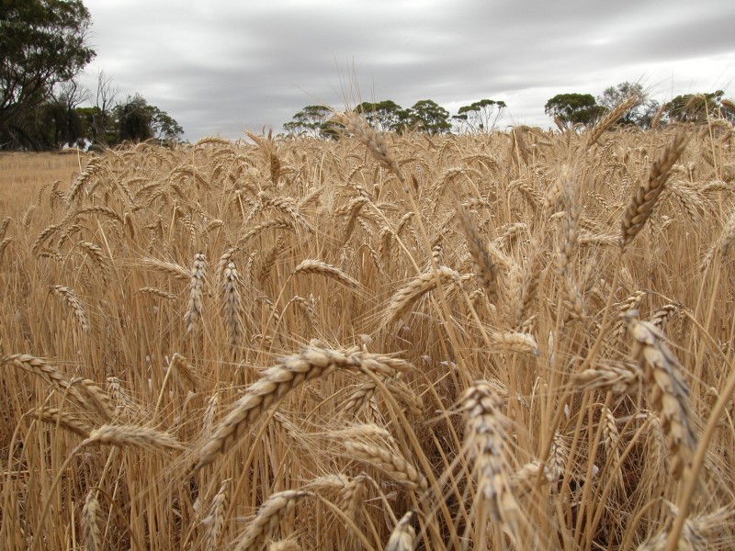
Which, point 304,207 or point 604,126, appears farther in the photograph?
point 304,207

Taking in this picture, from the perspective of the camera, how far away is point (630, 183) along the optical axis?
3.46 metres

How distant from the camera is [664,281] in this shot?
8.61ft

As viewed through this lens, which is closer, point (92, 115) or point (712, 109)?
point (712, 109)

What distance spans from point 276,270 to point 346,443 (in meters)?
2.03

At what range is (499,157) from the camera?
4078 mm

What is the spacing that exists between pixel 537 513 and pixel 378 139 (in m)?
1.03

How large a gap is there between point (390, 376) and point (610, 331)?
0.74m

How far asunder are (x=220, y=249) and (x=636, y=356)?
2.85 metres

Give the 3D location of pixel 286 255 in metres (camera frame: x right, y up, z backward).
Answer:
(-0.46, 0.11, -2.76)

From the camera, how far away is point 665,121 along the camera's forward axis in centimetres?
483

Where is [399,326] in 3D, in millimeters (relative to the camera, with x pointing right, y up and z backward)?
(143, -230, -2211)

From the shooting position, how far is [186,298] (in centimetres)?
257

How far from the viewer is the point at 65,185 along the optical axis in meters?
8.09

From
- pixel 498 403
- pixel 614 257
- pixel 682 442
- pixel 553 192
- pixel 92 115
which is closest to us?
pixel 682 442

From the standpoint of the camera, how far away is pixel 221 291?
181 cm

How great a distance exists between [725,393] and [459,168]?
2.48 metres

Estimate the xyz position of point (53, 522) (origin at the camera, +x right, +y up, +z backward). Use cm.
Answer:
(-90, -71, -141)

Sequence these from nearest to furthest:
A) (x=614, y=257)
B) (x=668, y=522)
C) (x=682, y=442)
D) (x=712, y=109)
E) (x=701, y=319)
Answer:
(x=682, y=442) < (x=668, y=522) < (x=701, y=319) < (x=614, y=257) < (x=712, y=109)

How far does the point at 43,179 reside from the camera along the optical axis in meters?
12.8

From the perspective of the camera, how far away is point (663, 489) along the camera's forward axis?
3.95 feet

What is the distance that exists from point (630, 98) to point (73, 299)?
261 cm
